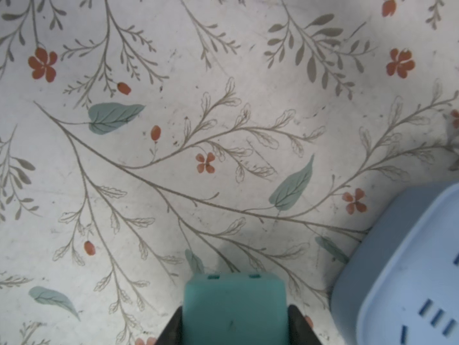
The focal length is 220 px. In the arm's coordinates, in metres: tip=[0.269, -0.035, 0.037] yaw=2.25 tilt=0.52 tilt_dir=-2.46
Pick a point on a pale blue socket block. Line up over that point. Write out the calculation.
Pale blue socket block: at (449, 285)
Spot straight below the gripper: (234, 320)
Error right in the image ~ 0.092 m
Error up in the image ~ 0.014 m
Image right, in the arm's axes = (cos(yaw), sin(yaw)) = (cos(2.25), sin(2.25)) = (-0.628, 0.778)
Image up, in the arm's axes = (-sin(yaw), cos(yaw)) = (-0.778, -0.628)
Move = error right * image right + error up * image up = 0.092 * (-0.628, 0.778) + 0.014 * (-0.778, -0.628) = (-0.069, 0.063) m
Target = tip + move = (0.269, -0.035) + (-0.069, 0.063) = (0.200, 0.028) m
Distance to move = sqrt((-0.069)**2 + 0.063**2) = 0.093 m
Already lined up (within 0.02 m)? 0.093 >= 0.02, so no
